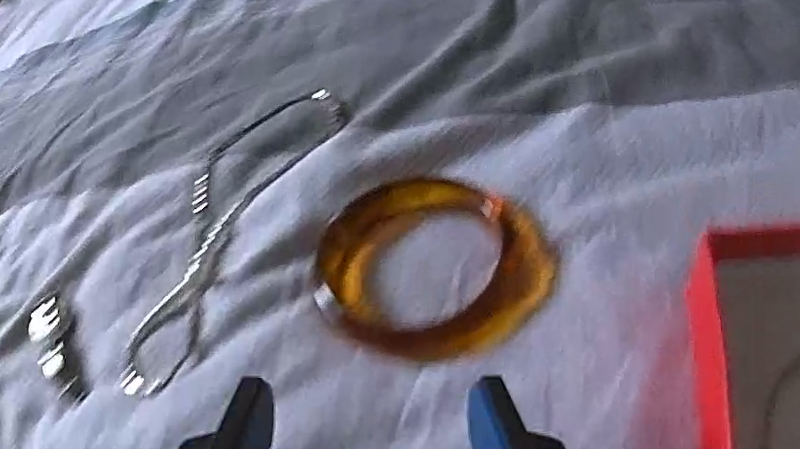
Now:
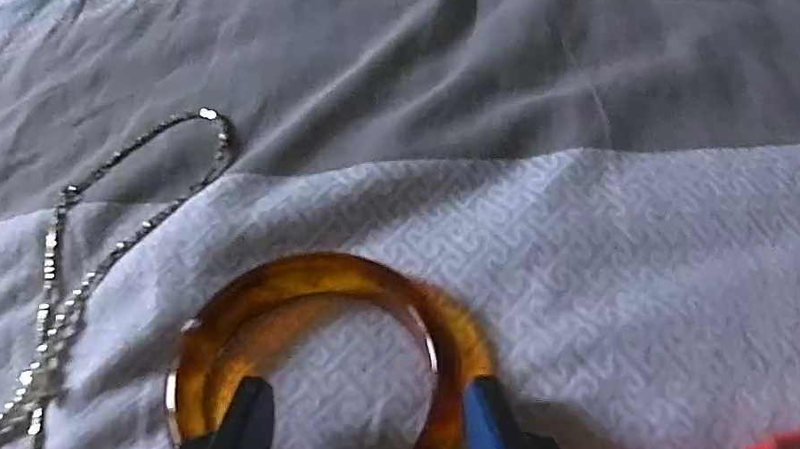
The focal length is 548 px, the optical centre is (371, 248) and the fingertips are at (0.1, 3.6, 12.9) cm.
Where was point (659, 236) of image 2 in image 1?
[646, 158]
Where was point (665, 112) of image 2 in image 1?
[651, 80]
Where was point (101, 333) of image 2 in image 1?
[251, 237]
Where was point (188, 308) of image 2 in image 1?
[322, 214]
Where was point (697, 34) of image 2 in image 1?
[681, 26]
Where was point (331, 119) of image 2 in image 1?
[415, 93]
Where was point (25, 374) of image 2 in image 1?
[184, 273]
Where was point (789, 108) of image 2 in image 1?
[750, 71]
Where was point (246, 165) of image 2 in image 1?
[358, 123]
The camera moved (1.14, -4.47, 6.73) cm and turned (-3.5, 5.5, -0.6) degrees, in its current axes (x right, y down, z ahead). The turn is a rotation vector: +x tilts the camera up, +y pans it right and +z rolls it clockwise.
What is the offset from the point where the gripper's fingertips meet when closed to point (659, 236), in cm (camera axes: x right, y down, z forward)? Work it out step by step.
In image 1: (646, 158)
Lens distortion: too large to triangulate
Depth by eye ~ 13.7 cm
Right of the camera ~ 8.0 cm
Down from the camera ~ -0.3 cm
From the fingertips = (right, down, depth) - fingertips = (8.0, -0.3, 13.7) - (0.1, 3.6, 12.9) = (7.9, -3.9, 0.8) cm
Would closing now pinch that exact spot? no
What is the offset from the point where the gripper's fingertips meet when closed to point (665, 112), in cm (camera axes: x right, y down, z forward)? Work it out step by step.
In image 1: (651, 80)
Lens distortion: too large to triangulate
Depth by eye ~ 15.9 cm
Right of the camera ~ 9.8 cm
Down from the camera ~ -4.5 cm
From the fingertips = (right, down, depth) - fingertips = (9.8, -4.5, 15.9) - (0.1, 3.6, 12.9) = (9.7, -8.1, 3.0) cm
Would closing now pinch that exact spot? no
